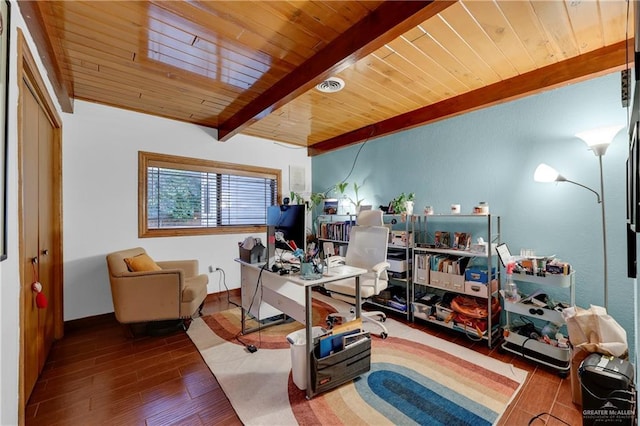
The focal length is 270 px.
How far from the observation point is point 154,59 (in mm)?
2047

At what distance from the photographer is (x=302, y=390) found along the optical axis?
5.94 ft

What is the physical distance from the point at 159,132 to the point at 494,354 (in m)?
4.15

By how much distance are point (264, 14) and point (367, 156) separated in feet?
8.56

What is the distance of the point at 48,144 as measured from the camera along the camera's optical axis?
93.4 inches

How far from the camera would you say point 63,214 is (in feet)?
8.91

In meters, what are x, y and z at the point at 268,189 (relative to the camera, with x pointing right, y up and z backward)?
(-0.82, 0.37, -4.36)

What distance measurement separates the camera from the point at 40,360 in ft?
6.56

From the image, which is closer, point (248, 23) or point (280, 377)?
point (248, 23)

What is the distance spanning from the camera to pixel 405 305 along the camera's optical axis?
3033mm

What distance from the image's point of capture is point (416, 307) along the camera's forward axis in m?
2.91

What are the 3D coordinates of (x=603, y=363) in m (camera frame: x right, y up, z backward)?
(1.56, -0.83, -1.50)

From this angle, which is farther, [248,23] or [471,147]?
[471,147]

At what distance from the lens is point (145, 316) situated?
2510 mm

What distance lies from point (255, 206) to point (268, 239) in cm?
206

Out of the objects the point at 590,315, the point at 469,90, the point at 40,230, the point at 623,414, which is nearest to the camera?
the point at 623,414

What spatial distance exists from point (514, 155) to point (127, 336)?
4065mm

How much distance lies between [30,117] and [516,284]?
4.08m

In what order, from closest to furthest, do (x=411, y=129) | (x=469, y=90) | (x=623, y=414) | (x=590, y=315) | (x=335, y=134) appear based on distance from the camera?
(x=623, y=414), (x=590, y=315), (x=469, y=90), (x=411, y=129), (x=335, y=134)

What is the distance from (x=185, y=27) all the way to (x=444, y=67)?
1.86 meters

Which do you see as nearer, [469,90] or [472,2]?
[472,2]

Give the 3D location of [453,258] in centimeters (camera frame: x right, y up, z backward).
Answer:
(139, -47, -285)

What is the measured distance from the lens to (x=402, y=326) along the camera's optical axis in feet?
9.33
